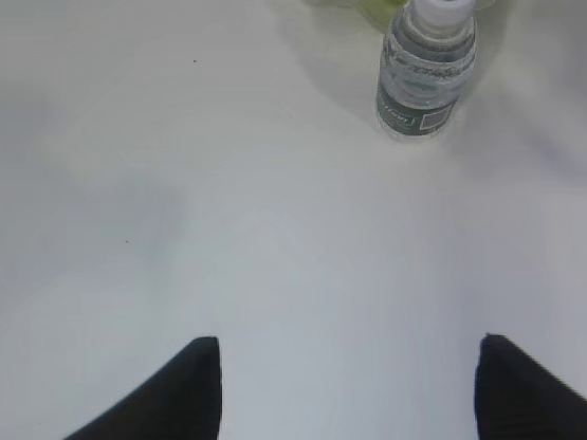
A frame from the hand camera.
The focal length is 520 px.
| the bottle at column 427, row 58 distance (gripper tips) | 23 cm |
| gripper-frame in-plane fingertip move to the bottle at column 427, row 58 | right: 5 cm, then up: 6 cm |
